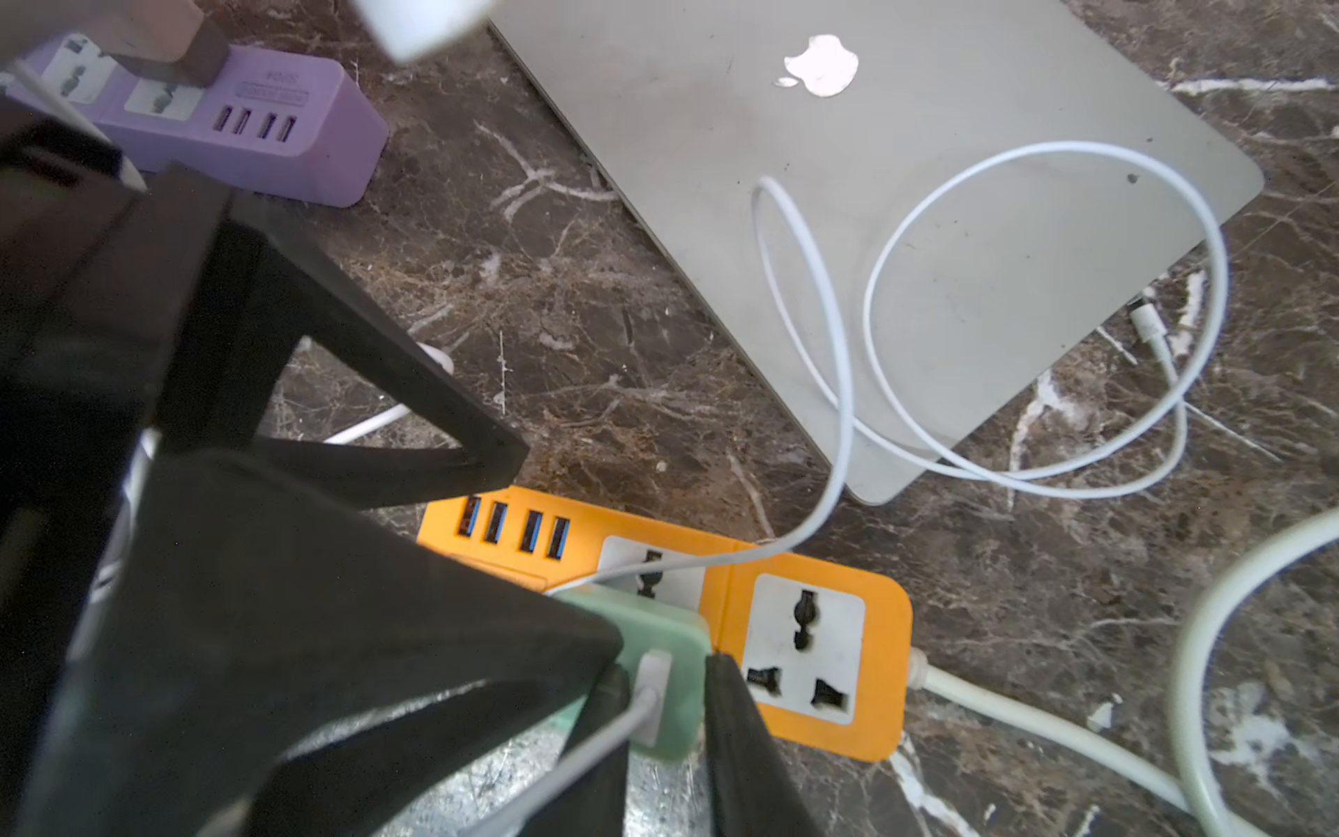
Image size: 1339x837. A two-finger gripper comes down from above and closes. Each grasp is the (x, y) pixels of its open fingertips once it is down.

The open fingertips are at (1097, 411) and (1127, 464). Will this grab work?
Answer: Yes

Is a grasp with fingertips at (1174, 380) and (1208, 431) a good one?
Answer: No

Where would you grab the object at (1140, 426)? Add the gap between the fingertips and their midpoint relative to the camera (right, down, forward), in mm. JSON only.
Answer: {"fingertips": [[1094, 401], [1145, 469]], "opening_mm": 28, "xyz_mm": [171, 7, 177]}

